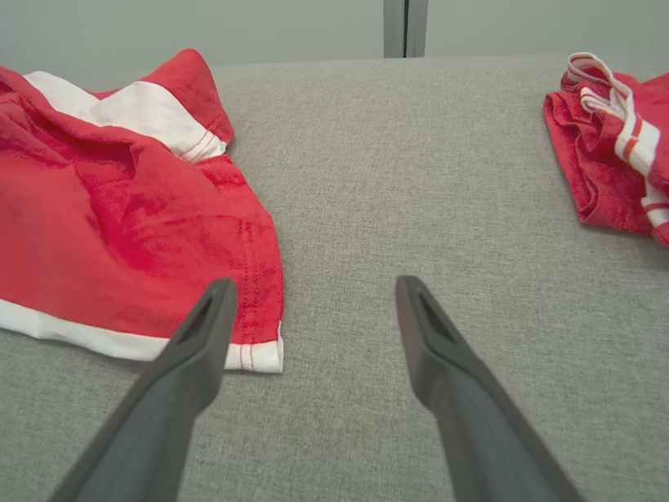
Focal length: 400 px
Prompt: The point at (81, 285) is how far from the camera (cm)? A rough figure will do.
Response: Maybe 19 cm.

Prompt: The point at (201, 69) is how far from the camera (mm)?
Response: 279 mm from the camera.

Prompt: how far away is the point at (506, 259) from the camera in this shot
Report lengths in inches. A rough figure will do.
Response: The depth is 8 in.

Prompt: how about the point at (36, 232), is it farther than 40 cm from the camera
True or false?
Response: false

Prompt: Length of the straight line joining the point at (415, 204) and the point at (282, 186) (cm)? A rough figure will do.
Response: Approximately 9 cm.

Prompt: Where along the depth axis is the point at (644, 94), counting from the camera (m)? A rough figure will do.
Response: I'd say 0.28 m.

